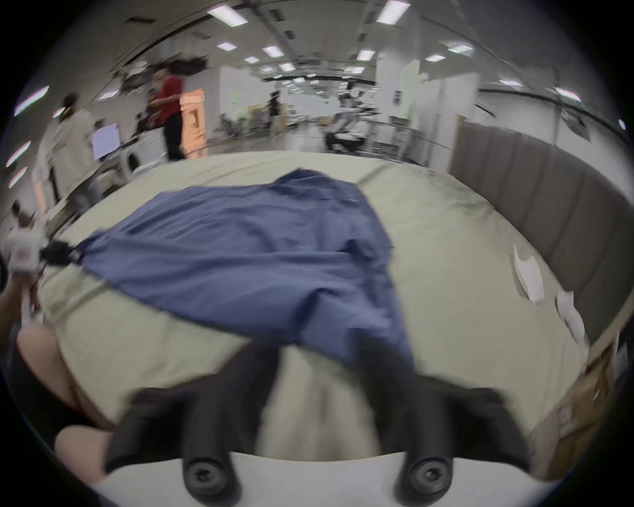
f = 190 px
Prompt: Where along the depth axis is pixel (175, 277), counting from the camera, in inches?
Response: Its depth is about 7.9 inches.

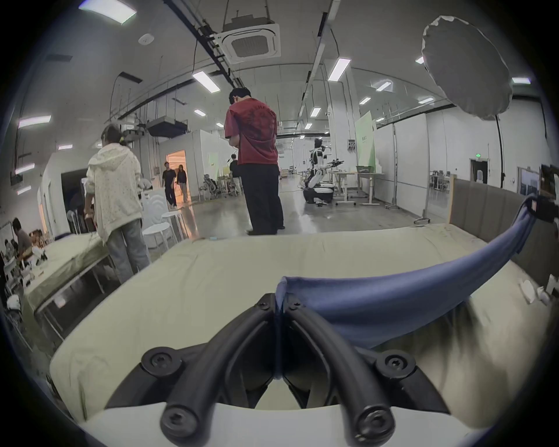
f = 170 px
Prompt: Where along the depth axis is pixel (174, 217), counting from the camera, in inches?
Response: Its depth is about 84.0 inches.

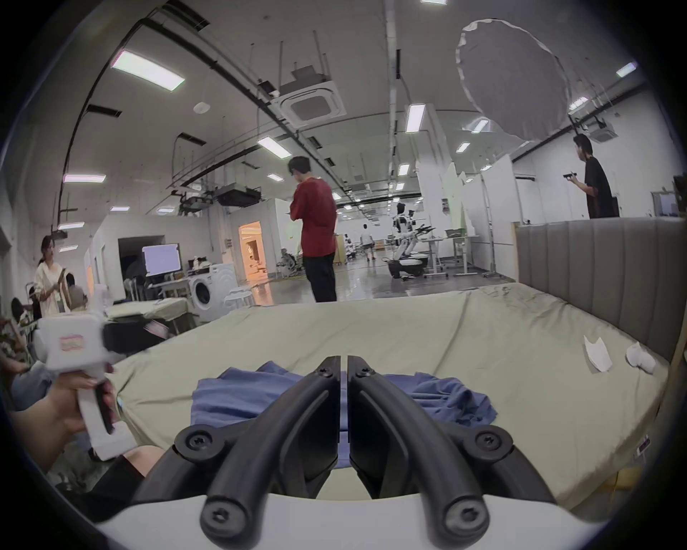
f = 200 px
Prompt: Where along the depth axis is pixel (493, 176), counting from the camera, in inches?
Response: Its depth is about 91.4 inches.

